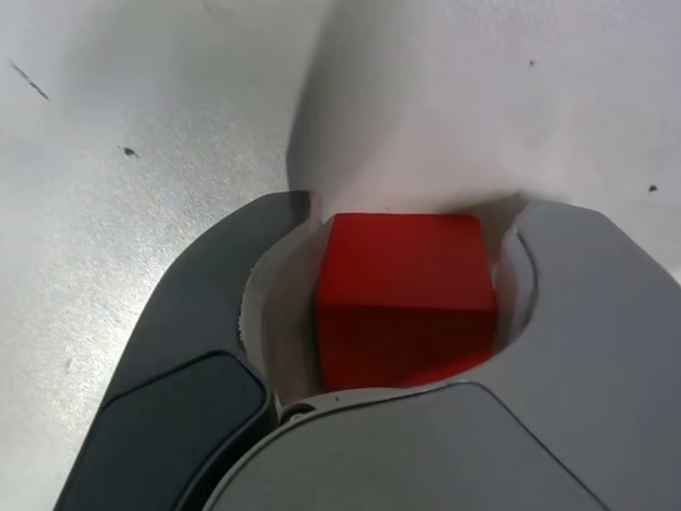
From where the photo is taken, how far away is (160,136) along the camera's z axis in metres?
0.131

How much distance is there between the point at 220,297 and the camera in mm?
82

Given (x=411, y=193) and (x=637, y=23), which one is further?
(x=411, y=193)

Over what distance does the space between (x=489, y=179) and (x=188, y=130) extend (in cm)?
8.1

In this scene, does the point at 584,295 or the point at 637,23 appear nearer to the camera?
the point at 584,295

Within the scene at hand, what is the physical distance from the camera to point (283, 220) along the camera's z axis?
0.100m

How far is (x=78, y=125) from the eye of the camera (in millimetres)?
132

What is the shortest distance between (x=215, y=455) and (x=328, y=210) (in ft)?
0.287

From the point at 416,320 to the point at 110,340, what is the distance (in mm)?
133

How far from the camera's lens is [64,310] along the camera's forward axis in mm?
179

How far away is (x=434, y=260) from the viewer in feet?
0.387

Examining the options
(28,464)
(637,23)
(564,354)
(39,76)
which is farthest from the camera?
(28,464)

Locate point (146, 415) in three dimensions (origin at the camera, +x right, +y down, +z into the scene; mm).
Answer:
(-26, 22, 65)

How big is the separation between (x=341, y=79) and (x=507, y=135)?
43 millimetres

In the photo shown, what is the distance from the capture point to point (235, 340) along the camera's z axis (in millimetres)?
75

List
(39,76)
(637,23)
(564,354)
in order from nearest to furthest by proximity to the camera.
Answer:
(564,354) → (637,23) → (39,76)

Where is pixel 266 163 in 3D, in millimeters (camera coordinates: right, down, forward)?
(-20, -25, 132)

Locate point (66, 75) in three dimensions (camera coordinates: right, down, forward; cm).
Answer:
(-7.3, -4.8, 12.4)

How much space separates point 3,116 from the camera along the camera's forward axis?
134mm

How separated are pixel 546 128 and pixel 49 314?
0.181m

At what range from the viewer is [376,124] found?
0.122 meters

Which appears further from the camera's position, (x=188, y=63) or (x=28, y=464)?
(x=28, y=464)
